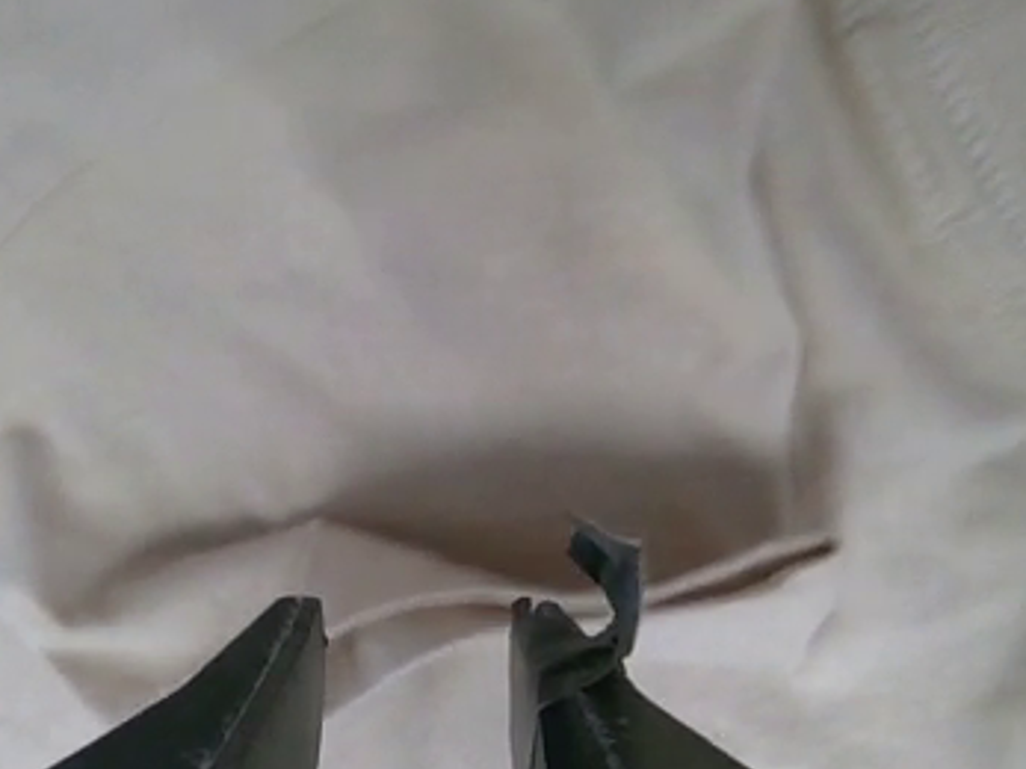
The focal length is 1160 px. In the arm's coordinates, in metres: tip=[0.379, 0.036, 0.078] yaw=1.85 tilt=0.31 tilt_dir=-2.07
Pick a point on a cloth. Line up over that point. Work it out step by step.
Cloth: at (78, 217)
Where the gripper would land: (501, 362)
Gap right in the picture ~ -0.075 m
Gap up in the picture ~ 0.019 m
Picture right, in the arm's axes = (cos(yaw), sin(yaw)) = (cos(1.85), sin(1.85)) = (-0.276, 0.961)
Picture up, in the arm's axes = (-sin(yaw), cos(yaw)) = (-0.961, -0.276)
Move = gap right * picture right + gap up * picture up = -0.075 * (-0.276, 0.961) + 0.019 * (-0.961, -0.276) = (0.002, -0.077) m
Target = tip + move = (0.379, 0.036) + (0.002, -0.077) = (0.381, -0.041) m
Distance to move = sqrt(0.002**2 + (-0.077)**2) = 0.077 m
Lined up before moving (within 0.02 m)? 0.077 >= 0.02, so no
